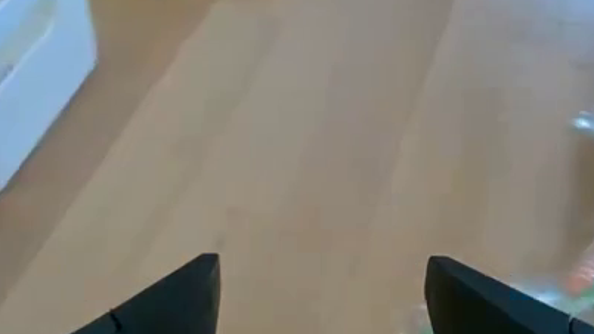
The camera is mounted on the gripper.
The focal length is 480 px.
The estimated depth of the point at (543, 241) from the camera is twenty-five centimetres.
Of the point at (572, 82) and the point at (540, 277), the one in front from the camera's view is the point at (540, 277).
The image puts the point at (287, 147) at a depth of twenty-six centimetres.
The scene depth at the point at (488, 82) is thirty centimetres.
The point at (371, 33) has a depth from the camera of thirty-one centimetres.
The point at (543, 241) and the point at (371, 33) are sixteen centimetres apart.
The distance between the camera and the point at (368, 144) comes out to twenty-seven centimetres.
